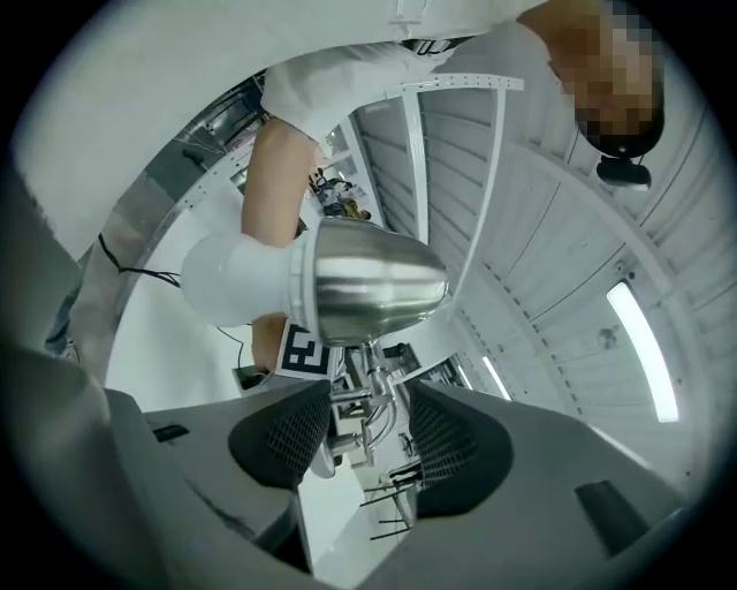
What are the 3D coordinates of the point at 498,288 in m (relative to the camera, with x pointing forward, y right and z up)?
(2.309, 1.994, 0.088)

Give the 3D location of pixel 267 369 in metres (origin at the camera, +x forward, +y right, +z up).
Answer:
(0.188, -0.125, -0.093)

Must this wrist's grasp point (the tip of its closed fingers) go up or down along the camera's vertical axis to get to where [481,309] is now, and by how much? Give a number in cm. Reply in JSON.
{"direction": "down", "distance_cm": 25.6}

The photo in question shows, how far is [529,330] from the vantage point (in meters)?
1.917

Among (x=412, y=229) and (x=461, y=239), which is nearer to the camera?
(x=412, y=229)

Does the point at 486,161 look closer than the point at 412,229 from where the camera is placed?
Yes

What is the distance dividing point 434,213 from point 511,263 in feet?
4.874

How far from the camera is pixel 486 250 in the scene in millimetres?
2321

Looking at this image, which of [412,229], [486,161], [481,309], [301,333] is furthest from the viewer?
[481,309]

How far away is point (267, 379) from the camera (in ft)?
0.542

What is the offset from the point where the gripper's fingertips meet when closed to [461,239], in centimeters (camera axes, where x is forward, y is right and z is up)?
(109.6, 71.6, 47.6)

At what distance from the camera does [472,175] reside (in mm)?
761

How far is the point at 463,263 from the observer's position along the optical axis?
133.8 centimetres

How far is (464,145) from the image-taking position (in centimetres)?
67.6

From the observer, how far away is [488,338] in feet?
11.059

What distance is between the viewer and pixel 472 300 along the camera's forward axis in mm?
3417

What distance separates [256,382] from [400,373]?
215.32 inches

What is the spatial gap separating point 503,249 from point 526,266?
0.399 meters

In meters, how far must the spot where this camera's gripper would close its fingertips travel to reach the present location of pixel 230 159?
0.563

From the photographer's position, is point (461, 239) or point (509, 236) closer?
point (461, 239)

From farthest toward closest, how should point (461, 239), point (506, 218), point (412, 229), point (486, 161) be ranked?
point (506, 218) > point (461, 239) > point (412, 229) > point (486, 161)

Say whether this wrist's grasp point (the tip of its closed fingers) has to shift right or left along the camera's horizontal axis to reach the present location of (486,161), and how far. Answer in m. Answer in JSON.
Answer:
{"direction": "right", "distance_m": 0.570}

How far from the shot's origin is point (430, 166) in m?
1.047

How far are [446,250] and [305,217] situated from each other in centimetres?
136.3

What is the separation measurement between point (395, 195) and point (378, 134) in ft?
1.118

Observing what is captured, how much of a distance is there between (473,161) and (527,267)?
176.1 cm

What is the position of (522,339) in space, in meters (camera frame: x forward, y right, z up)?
(2.237, 2.507, -0.733)
